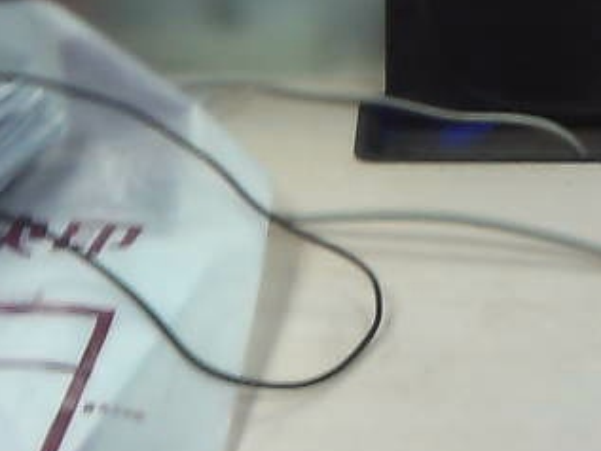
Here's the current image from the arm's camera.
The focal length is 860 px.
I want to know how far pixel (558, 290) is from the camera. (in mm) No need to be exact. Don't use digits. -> three hundred ninety-nine millimetres
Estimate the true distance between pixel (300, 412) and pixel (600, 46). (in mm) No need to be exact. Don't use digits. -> three hundred eighty-four millimetres
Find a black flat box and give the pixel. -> (562, 67)
